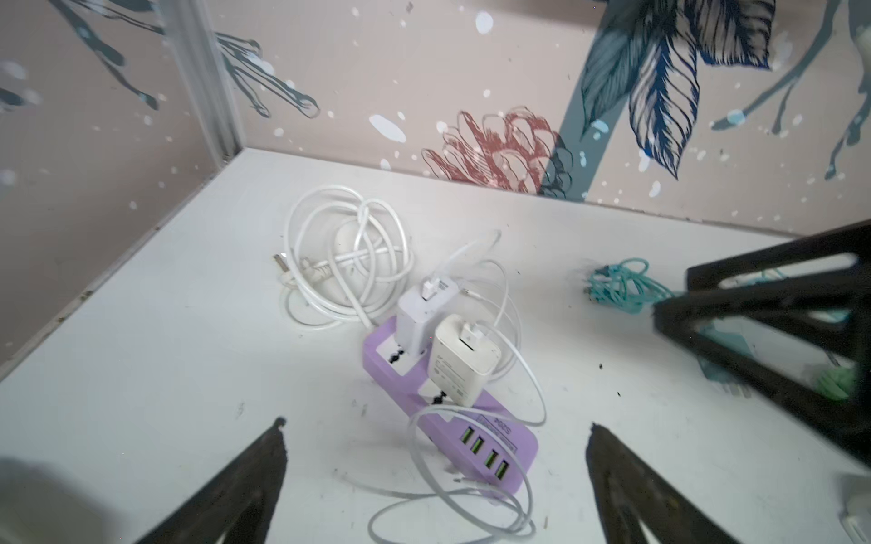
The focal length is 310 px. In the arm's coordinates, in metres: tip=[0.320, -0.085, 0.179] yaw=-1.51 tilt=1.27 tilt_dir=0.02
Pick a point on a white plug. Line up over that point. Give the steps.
White plug: at (461, 365)
Going straight down, the gripper lands at: (398, 527)
Error right in the picture: about 0.031 m
Error up in the picture: about 0.071 m
Picture right, in the arm's axes = (cos(yaw), sin(yaw)) = (cos(-1.51), sin(-1.51)) = (0.061, -0.998)
Picture up, in the arm's axes = (-sin(yaw), cos(yaw)) = (0.998, 0.061)
Move = error right * picture right + error up * picture up = 0.031 * (0.061, -0.998) + 0.071 * (0.998, 0.061) = (0.073, -0.027) m
New position = tip + move = (0.320, -0.085) + (0.073, -0.027) = (0.393, -0.112) m
Distance to move = sqrt(0.073^2 + (-0.027)^2) = 0.078 m
Lined up already (within 0.02 m)? 0.078 >= 0.02, so no
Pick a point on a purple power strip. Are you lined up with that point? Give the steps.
Purple power strip: at (403, 376)
Going straight down, the gripper lands at: (398, 527)
Error right in the picture: about -0.006 m
Error up in the picture: about 0.088 m
Picture right, in the arm's axes = (cos(yaw), sin(yaw)) = (cos(-1.51), sin(-1.51)) = (0.061, -0.998)
Picture up, in the arm's axes = (-sin(yaw), cos(yaw)) = (0.998, 0.061)
Move = error right * picture right + error up * picture up = -0.006 * (0.061, -0.998) + 0.088 * (0.998, 0.061) = (0.087, 0.011) m
New position = tip + move = (0.320, -0.085) + (0.087, 0.011) = (0.407, -0.074) m
Distance to move = sqrt(0.087^2 + 0.011^2) = 0.088 m
Lined up (within 0.02 m)? 0.088 >= 0.02, so no
